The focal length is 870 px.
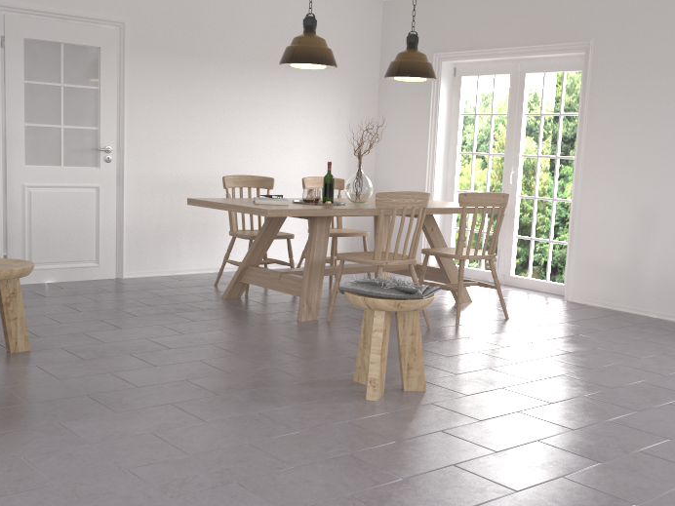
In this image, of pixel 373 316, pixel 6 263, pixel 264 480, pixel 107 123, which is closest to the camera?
pixel 264 480

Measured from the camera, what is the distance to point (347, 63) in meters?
8.47

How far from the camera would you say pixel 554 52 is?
7141 mm

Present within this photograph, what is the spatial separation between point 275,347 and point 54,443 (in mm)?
1862

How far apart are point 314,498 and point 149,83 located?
5.10 meters

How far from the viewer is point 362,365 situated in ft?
13.9

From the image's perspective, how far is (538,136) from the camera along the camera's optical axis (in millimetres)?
7501

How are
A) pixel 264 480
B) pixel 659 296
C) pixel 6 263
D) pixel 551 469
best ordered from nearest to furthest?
pixel 264 480, pixel 551 469, pixel 6 263, pixel 659 296

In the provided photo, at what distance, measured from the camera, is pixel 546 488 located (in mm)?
2982

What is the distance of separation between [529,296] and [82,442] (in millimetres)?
4720

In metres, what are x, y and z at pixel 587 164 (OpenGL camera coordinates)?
(2.00, 0.71, -6.90)

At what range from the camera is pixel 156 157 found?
729 centimetres

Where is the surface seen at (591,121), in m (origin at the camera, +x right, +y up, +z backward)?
(2.01, 1.04, -6.86)

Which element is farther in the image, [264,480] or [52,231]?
[52,231]

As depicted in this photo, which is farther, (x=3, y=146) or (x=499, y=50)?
(x=499, y=50)

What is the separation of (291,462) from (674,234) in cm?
426

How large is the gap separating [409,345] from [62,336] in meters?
2.11

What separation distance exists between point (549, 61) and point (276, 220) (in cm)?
282

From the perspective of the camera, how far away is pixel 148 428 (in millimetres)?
3443

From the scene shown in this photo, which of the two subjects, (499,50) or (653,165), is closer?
(653,165)

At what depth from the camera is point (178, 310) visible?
5.93 meters

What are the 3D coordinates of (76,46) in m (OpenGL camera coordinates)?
(-2.02, 1.60, -6.78)

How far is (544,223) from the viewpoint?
7502mm
